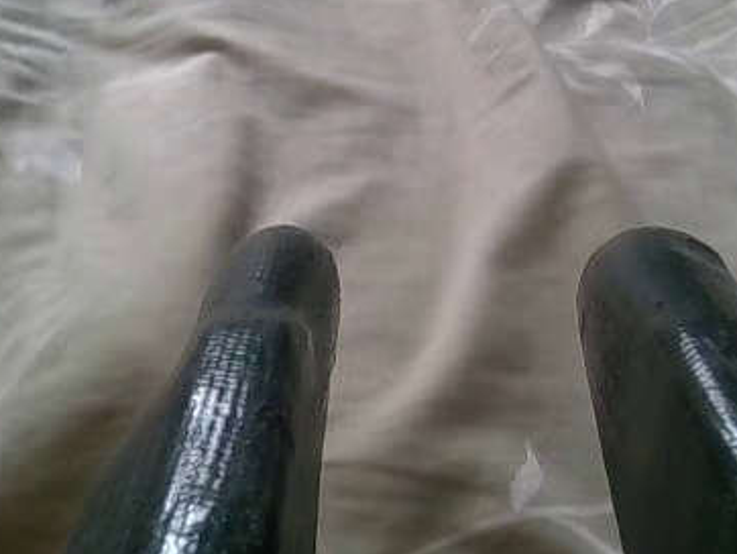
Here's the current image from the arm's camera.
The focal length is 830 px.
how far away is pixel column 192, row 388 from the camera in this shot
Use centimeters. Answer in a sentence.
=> The distance between the camera and pixel column 192, row 388 comes out to 6.7 cm.
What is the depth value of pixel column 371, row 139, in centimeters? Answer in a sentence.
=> The depth of pixel column 371, row 139 is 29.9 cm.
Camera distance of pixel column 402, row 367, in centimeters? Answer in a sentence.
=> In this image, the depth of pixel column 402, row 367 is roughly 23.4 cm.
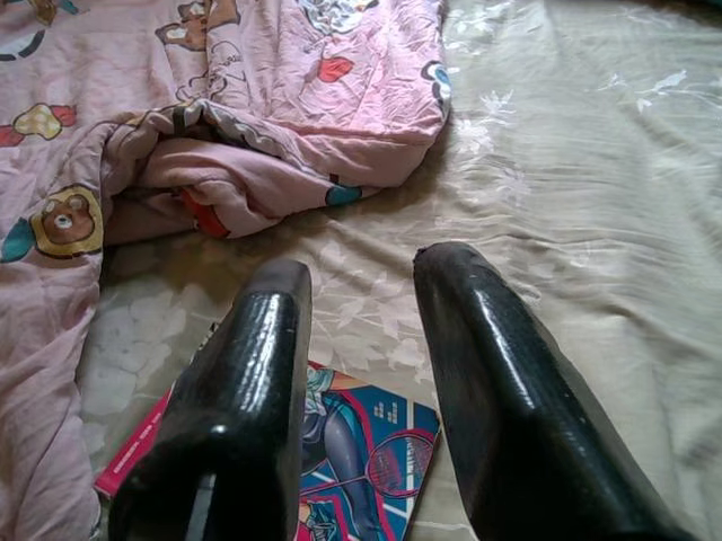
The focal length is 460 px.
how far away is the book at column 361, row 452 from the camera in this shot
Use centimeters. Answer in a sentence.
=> The distance between the camera and the book at column 361, row 452 comes out to 30.1 cm.
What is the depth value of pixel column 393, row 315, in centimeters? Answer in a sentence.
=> The depth of pixel column 393, row 315 is 37.7 cm.
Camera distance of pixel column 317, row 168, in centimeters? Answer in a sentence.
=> In this image, the depth of pixel column 317, row 168 is roughly 44.3 cm.
